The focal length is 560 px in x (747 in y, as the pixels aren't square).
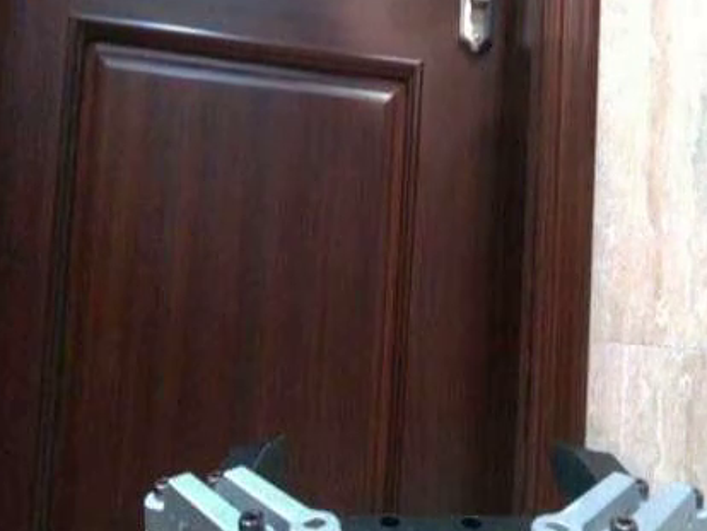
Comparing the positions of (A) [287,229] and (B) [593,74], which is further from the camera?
(A) [287,229]

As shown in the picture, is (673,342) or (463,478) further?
(463,478)

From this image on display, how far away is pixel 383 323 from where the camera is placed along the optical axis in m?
0.721

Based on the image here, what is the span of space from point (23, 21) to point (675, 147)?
2.656 feet

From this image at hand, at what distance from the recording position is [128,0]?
0.721 m

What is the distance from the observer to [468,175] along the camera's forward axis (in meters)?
0.732

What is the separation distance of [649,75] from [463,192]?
24.9cm

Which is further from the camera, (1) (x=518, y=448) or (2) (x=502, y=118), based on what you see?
(2) (x=502, y=118)

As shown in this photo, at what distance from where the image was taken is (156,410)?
705 millimetres

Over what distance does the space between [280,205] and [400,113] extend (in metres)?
0.182

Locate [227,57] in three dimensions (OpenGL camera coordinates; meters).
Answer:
(-0.159, 0.201, -0.726)

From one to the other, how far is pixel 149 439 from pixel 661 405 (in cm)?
62.1

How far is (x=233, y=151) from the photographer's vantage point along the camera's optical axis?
0.721 meters

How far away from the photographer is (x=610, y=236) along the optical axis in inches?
25.02

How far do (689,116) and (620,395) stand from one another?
27.0cm

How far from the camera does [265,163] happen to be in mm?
723

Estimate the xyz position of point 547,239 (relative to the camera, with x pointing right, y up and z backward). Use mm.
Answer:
(222, 22, -616)

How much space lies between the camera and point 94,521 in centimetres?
69.5

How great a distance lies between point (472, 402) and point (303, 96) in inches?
14.68

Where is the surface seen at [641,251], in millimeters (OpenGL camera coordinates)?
(344, 13, -637)

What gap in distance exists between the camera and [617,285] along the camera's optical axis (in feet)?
2.075
